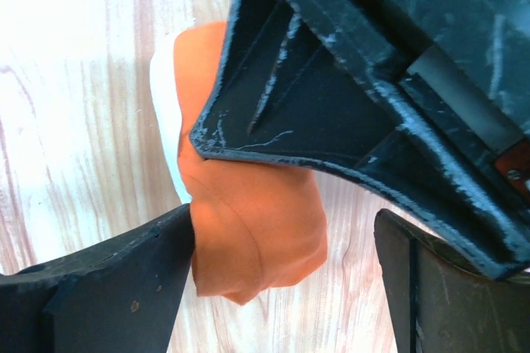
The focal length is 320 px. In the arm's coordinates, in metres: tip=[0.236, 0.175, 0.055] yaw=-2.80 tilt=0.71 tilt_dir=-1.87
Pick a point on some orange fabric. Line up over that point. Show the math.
Orange fabric: at (255, 206)
Going straight down, the gripper lands at: (284, 212)
Gap right in the image ≈ -0.020 m
Gap up in the image ≈ 0.013 m
Image right, in the arm's axes = (cos(yaw), sin(yaw)) = (cos(-2.80), sin(-2.80)) = (-0.942, -0.335)
Image up, in the arm's axes = (-sin(yaw), cos(yaw)) = (0.335, -0.942)
Move = gap right * image right + gap up * image up = -0.020 * (-0.942, -0.335) + 0.013 * (0.335, -0.942) = (0.023, -0.006) m
New position = tip + move = (0.236, 0.175) + (0.023, -0.006) = (0.259, 0.169) m
Distance to move = sqrt(0.023^2 + (-0.006)^2) = 0.024 m
Lined up before moving (within 0.02 m)? 0.024 >= 0.02, so no
